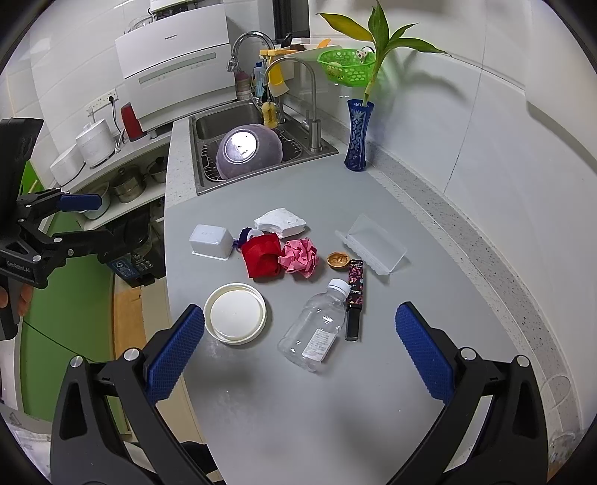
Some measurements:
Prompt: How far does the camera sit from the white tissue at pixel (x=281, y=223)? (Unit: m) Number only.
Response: 0.396

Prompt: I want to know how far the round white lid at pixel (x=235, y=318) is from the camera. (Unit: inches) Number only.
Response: 12.7

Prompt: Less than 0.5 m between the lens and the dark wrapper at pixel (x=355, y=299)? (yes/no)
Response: yes

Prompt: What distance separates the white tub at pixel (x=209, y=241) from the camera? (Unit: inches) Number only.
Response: 14.7

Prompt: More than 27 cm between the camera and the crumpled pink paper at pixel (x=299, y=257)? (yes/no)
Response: yes

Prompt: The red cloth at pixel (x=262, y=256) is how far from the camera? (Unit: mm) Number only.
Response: 332

